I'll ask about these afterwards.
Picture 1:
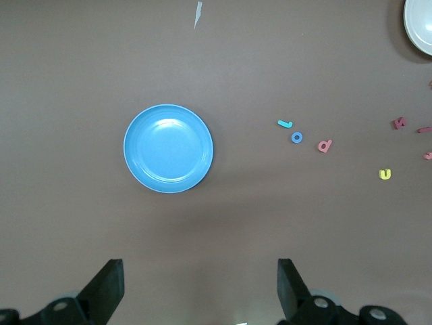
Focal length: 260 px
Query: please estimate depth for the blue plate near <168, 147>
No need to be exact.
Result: about 596 millimetres
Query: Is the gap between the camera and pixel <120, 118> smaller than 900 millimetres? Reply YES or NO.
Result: YES
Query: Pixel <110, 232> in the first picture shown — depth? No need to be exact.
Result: about 632 millimetres
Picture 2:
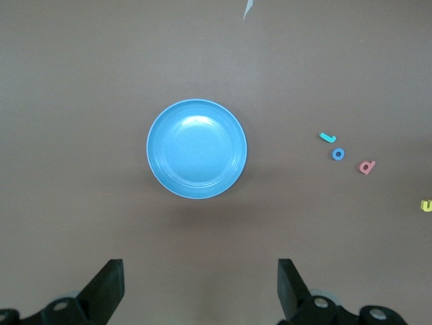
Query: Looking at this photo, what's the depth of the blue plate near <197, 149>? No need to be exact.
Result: about 534 millimetres
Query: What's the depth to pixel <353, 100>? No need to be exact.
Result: about 527 millimetres
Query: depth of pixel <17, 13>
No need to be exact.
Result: about 489 millimetres
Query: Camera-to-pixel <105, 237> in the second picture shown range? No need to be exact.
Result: about 569 millimetres
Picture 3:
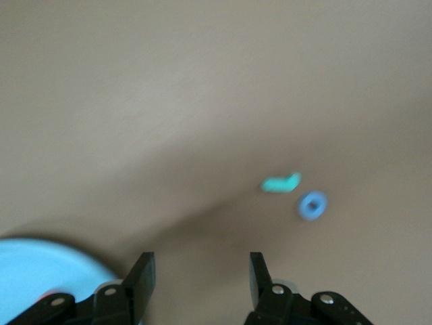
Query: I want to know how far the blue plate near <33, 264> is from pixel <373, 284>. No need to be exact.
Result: about 336 millimetres
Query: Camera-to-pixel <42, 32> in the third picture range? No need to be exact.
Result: about 214 millimetres
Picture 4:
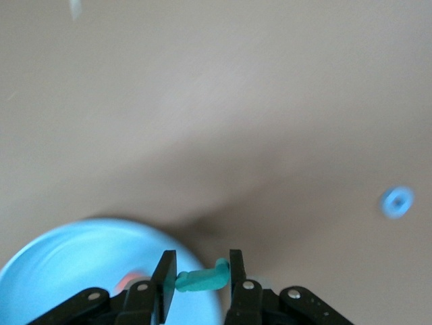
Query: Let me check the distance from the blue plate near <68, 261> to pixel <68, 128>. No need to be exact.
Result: about 120 millimetres
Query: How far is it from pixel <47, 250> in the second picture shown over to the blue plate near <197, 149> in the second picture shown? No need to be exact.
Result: about 403 millimetres
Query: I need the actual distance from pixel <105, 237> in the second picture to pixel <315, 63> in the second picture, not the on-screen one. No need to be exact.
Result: about 568 millimetres
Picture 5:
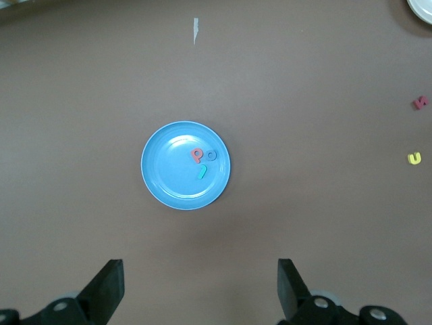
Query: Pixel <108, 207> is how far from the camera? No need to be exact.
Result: about 617 millimetres
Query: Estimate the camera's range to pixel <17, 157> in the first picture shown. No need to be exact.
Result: about 596 millimetres
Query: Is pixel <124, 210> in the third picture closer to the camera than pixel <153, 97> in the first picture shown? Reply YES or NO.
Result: YES
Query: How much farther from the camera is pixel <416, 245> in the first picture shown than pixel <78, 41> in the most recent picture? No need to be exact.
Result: 87 millimetres
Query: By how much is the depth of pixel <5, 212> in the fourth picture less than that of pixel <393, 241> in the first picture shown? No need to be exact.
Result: 423 millimetres
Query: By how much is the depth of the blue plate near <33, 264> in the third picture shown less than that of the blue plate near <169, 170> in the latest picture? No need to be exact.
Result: 370 millimetres
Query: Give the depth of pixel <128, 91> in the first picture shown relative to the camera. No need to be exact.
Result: about 577 millimetres
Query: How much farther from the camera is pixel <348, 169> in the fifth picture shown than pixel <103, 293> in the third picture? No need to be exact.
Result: 482 millimetres
